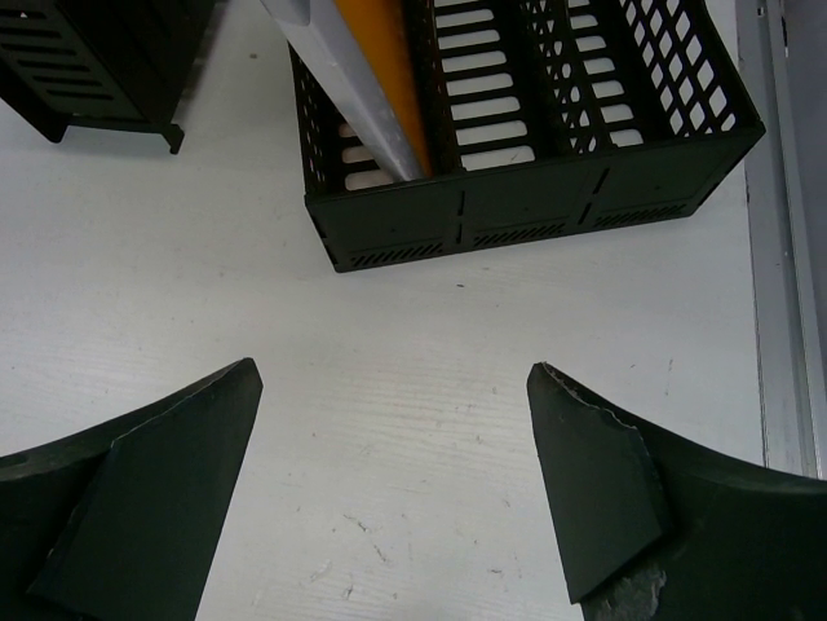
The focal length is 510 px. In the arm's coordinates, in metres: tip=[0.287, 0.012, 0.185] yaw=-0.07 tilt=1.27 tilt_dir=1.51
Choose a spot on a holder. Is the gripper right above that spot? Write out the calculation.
Holder: pixel (517, 194)
Going straight down, the gripper lands at: (417, 450)
Error right in the picture ≈ 0.060 m
Error up in the picture ≈ 0.135 m
Picture right, in the arm's axes = (cos(yaw), sin(yaw)) = (cos(-0.07), sin(-0.07)) = (0.998, -0.070)
Picture up, in the arm's axes = (-sin(yaw), cos(yaw)) = (0.070, 0.998)
Move = error right * picture right + error up * picture up = 0.060 * (0.998, -0.070) + 0.135 * (0.070, 0.998) = (0.069, 0.131) m
Target = tip + move = (0.287, 0.012) + (0.069, 0.131) = (0.356, 0.143) m
Distance to move = sqrt(0.069^2 + 0.131^2) = 0.148 m
Lined up (within 0.02 m)? 0.148 >= 0.02, so no
